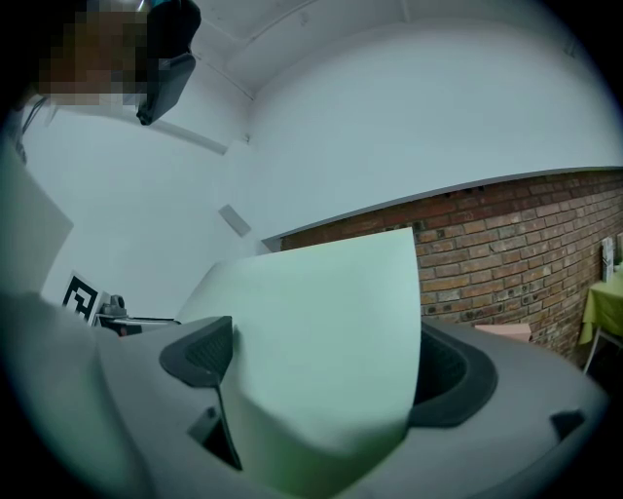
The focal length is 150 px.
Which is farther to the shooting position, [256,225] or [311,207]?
[256,225]

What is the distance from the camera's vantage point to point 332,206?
0.692m

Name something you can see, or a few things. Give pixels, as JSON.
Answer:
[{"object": "bowed folder", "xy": [321, 330]}, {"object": "brick wall", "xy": [507, 254]}]

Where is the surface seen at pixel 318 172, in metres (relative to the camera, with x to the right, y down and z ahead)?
(0.027, -0.399, 0.730)

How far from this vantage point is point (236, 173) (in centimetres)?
88.3

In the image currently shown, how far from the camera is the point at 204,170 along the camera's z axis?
80.6 cm

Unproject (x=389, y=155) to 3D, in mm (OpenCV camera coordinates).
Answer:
(337, -412, 547)

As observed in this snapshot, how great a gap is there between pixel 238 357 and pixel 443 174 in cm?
76.2

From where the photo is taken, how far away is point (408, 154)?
1.661ft

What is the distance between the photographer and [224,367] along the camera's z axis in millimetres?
61

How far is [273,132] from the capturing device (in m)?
0.934

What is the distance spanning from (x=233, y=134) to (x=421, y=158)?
1348 millimetres

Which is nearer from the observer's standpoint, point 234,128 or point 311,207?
point 311,207

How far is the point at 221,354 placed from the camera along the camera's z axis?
0.062 meters

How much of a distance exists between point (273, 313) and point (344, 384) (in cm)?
5.5

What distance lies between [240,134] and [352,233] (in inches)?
50.35

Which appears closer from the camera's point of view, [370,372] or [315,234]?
[370,372]

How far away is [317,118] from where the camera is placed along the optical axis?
73.6 cm
